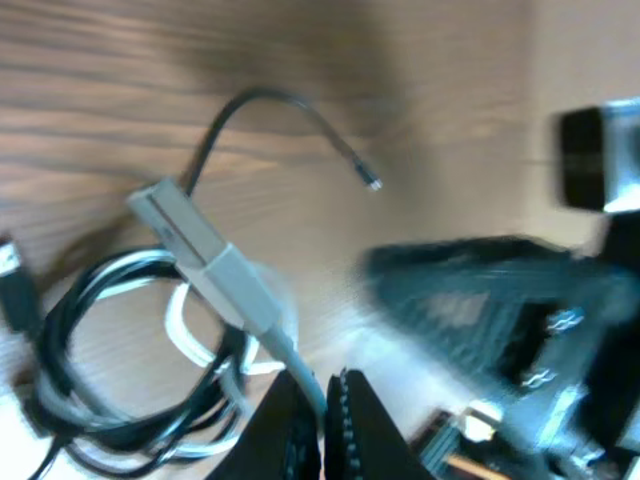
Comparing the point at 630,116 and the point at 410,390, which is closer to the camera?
the point at 630,116

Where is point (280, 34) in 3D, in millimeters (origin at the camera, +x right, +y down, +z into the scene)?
(-29, -149, 313)

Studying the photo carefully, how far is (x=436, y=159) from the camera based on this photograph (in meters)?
0.527

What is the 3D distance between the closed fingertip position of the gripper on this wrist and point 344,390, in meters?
0.017

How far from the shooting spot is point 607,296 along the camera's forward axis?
5.06 inches

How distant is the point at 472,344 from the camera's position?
0.141 meters

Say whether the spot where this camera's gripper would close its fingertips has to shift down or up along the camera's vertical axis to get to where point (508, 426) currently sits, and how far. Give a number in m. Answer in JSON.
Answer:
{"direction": "down", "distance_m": 0.027}

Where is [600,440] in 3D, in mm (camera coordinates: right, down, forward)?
(91, 65, 139)

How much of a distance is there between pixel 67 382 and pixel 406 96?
39.2cm

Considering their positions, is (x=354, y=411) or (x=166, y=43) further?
(x=166, y=43)

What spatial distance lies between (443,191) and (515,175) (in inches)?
11.63

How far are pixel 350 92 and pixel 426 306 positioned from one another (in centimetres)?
28.5

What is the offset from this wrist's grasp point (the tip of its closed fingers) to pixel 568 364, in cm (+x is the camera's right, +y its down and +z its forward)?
(7.8, 0.5, 3.9)

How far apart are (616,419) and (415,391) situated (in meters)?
0.449

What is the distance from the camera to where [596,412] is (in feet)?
0.459

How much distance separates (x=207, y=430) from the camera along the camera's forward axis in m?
0.296

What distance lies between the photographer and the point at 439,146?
1.734 ft

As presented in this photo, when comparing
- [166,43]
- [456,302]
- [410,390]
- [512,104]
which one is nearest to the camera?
[456,302]

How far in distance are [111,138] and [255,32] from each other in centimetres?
12.7

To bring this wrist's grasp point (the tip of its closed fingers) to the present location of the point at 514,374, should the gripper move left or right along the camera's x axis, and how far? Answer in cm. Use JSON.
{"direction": "right", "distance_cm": 6.4}

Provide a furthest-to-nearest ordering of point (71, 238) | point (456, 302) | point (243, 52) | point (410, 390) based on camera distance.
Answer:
point (410, 390) > point (243, 52) > point (71, 238) > point (456, 302)

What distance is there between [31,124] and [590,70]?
0.812 meters

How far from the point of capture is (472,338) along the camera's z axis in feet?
0.460

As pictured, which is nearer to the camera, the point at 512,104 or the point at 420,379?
the point at 420,379

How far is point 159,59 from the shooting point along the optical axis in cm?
24.7

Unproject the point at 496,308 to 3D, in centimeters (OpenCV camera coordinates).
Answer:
(5.7, 2.2, 13.8)

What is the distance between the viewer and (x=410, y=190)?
1.598 ft
